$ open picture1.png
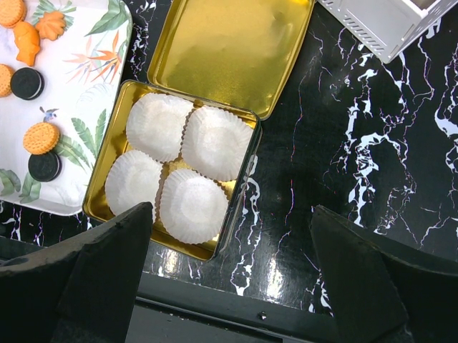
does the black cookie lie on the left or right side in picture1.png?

left

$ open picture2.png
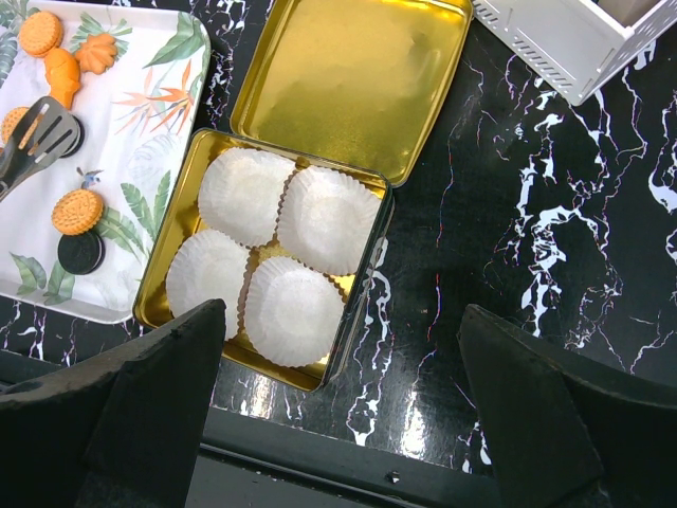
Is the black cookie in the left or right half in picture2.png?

left

